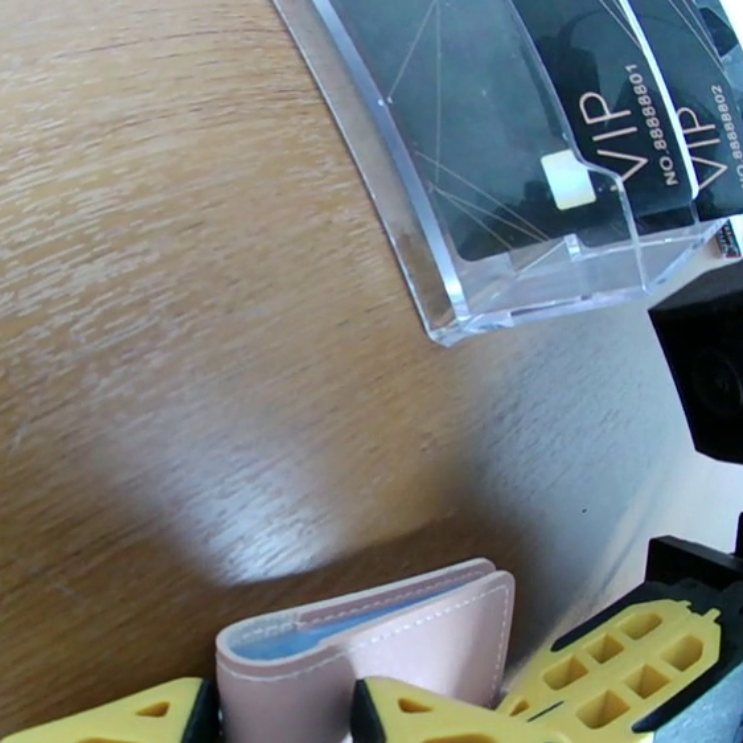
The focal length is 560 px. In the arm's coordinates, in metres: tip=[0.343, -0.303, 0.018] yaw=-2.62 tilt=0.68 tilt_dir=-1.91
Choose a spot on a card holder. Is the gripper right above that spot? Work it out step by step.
Card holder: pixel (377, 657)
Going straight down, the gripper lands at: (308, 690)
Error right in the picture: about 0.011 m
Error up in the picture: about 0.005 m
Picture right, in the arm's axes = (cos(yaw), sin(yaw)) = (cos(-2.62), sin(-2.62)) = (-0.867, -0.498)
Picture up, in the arm's axes = (-sin(yaw), cos(yaw)) = (0.498, -0.867)
Move = error right * picture right + error up * picture up = 0.011 * (-0.867, -0.498) + 0.005 * (0.498, -0.867) = (-0.007, -0.010) m
Goal = tip + move = (0.343, -0.303) + (-0.007, -0.010) = (0.336, -0.313) m
Distance to move = sqrt((-0.007)^2 + (-0.010)^2) = 0.012 m
Lined up (within 0.02 m)? 0.012 < 0.02, so yes
